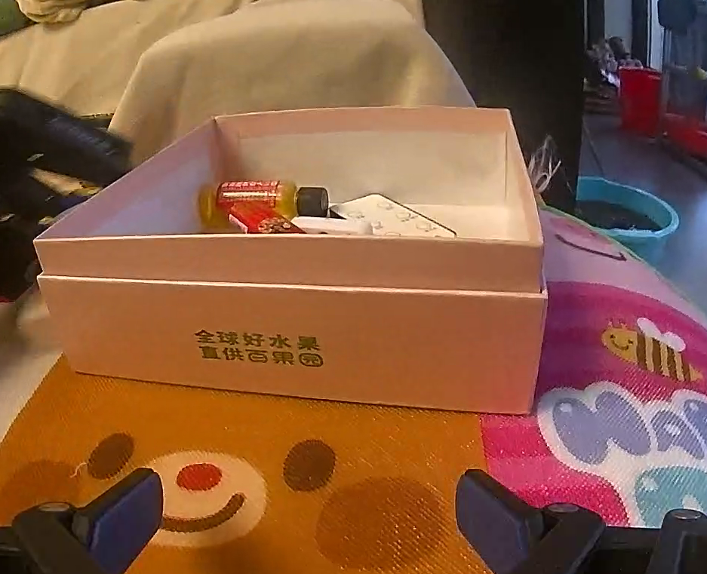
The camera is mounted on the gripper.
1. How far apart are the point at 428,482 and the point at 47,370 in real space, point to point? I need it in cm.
Around 18.6 cm, point to point.
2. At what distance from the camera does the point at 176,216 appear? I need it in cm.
Estimated at 32.3 cm.
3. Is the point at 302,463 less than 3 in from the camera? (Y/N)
N
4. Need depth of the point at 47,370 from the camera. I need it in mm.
Depth: 241 mm.
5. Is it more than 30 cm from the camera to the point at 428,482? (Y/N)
N
